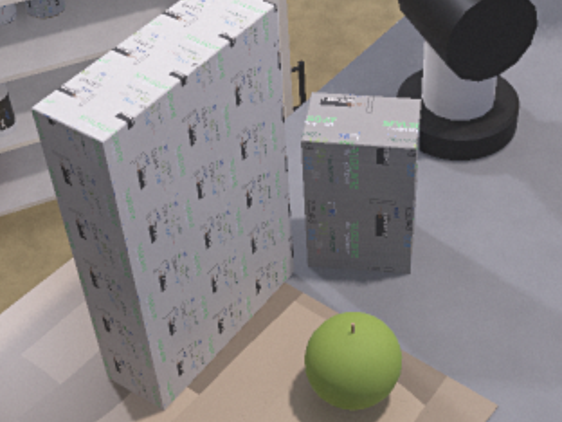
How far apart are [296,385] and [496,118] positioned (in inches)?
14.53

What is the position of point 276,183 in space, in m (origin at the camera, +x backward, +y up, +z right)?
(-0.875, 0.023, -0.004)

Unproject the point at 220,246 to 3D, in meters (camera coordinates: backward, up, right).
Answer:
(-0.839, -0.028, -0.048)

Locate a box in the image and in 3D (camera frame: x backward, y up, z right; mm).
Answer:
(175, 186), at (-752, 17, -75)

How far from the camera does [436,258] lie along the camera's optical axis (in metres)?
0.975

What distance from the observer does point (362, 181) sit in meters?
0.889

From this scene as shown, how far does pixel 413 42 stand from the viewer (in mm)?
1223

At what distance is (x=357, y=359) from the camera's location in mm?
810

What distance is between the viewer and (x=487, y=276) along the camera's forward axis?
0.955 m

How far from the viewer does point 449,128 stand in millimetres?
1054

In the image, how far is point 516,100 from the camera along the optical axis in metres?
1.082

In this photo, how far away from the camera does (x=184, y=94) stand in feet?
2.354

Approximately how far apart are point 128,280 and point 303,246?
26.9 centimetres
